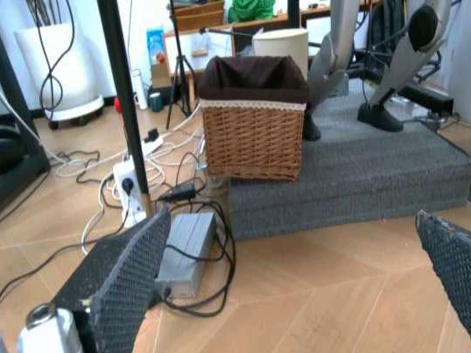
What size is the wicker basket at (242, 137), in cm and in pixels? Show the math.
True size ≈ 28.6 cm
Opposite edges: (205, 135), (301, 141)
Size in pixels = √((301 - 205)² + (141 - 135)²) = 96 px
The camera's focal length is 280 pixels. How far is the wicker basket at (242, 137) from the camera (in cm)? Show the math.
Distance = focal length · true size / size in pixels = 280 · 28.6 / 96 = 83.4 cm
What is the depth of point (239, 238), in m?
0.895
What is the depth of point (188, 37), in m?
2.003
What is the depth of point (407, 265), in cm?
75.4
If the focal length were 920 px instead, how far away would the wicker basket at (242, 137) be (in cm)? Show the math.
Distance = focal length · true size / size in pixels = 920 · 28.6 / 96 = 274.1 cm
